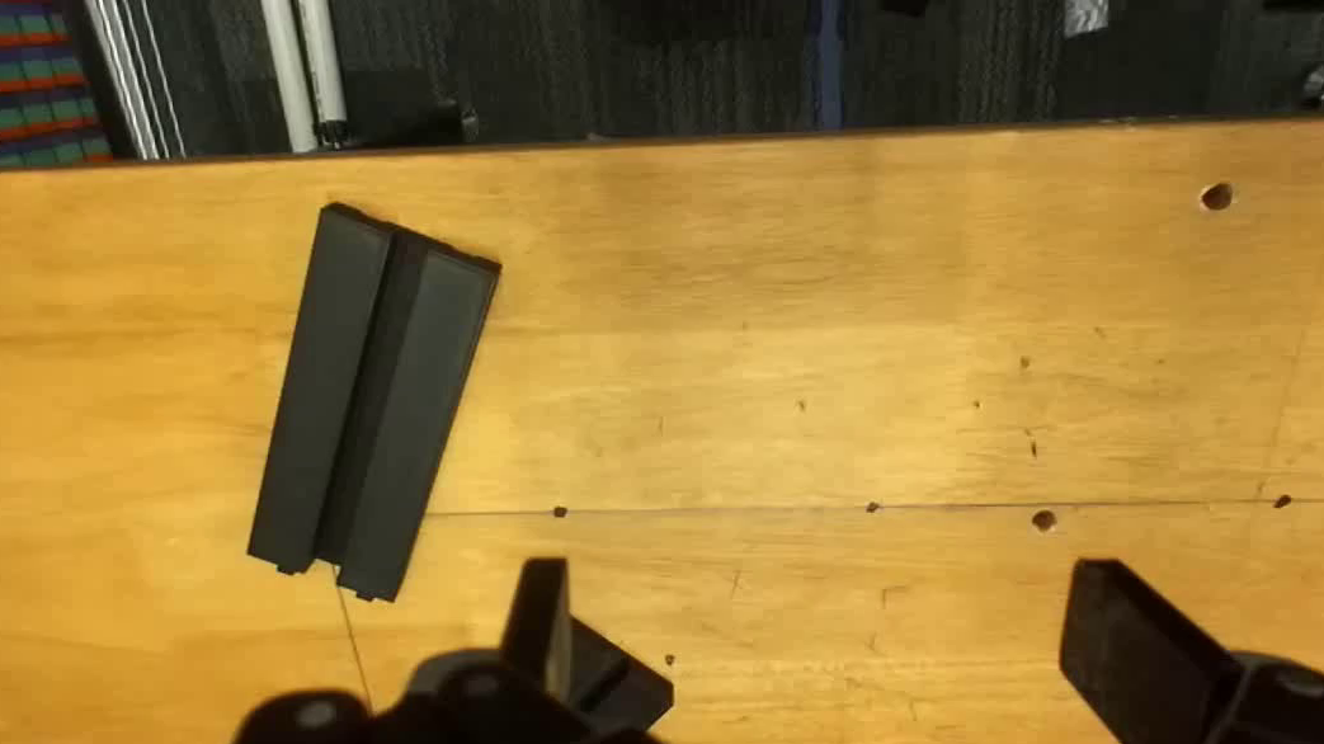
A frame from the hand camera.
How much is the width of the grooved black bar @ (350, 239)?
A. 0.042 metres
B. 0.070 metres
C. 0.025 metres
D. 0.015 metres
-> C
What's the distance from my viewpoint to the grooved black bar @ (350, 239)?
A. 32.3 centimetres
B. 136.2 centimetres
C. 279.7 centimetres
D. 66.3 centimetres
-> A
